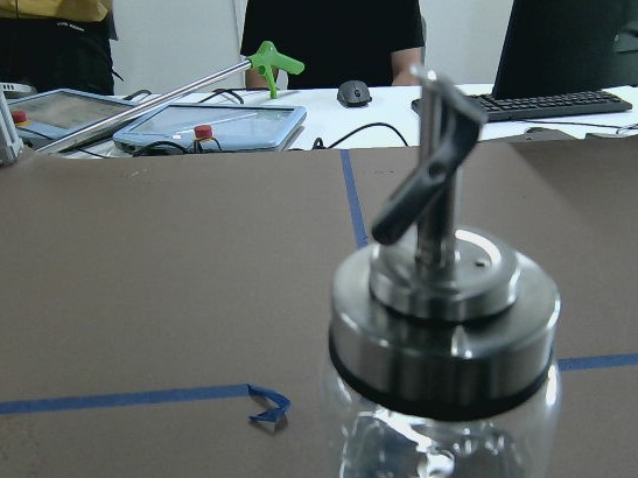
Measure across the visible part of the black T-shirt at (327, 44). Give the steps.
Actual size ≈ 49.4 cm
Edge pixels: (242, 44), (422, 44)
Apparent size = 422 − 242 = 180 px
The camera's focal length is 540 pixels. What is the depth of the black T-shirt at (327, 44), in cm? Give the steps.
Distance = focal length × actual size ÷ apparent size = 540 × 49.4 ÷ 180 = 148.2 cm
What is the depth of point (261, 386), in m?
0.325
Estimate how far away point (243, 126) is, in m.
0.956
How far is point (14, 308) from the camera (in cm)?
39.0
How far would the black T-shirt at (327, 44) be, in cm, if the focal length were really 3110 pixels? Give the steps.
Distance = focal length × actual size ÷ apparent size = 3110 × 49.4 ÷ 180 = 853.5 cm
